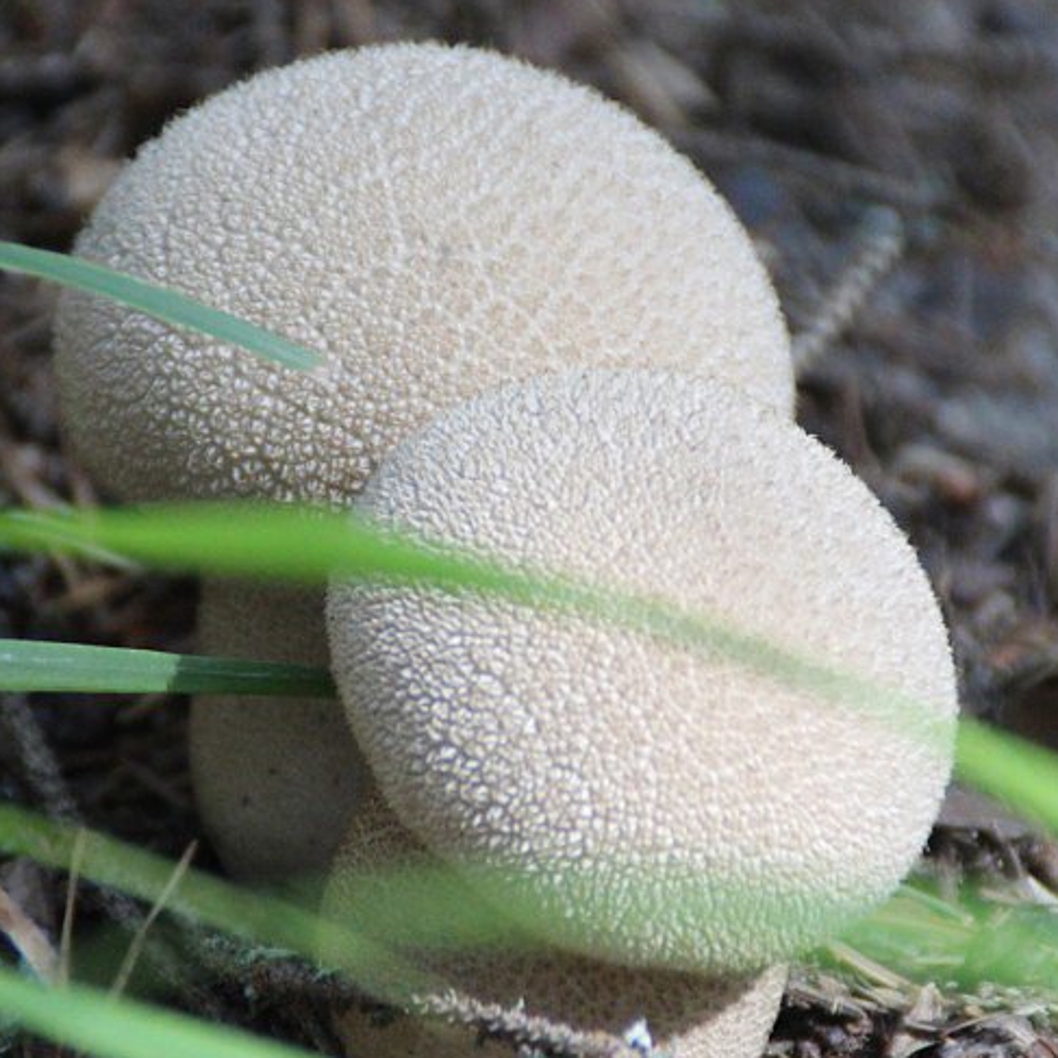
Please work out how wide the brown twig at (852, 285) is.
0.003 metres.
Looking at this photo, what's the depth of the brown twig at (852, 285)?
0.236 metres.
